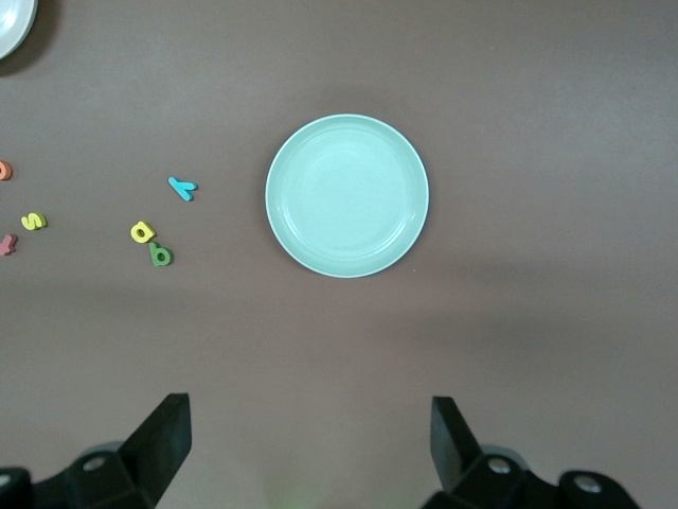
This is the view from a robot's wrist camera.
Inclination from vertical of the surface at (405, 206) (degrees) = 70
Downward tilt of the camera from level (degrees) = 77
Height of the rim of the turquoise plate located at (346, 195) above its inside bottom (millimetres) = 18
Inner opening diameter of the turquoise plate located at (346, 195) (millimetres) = 187
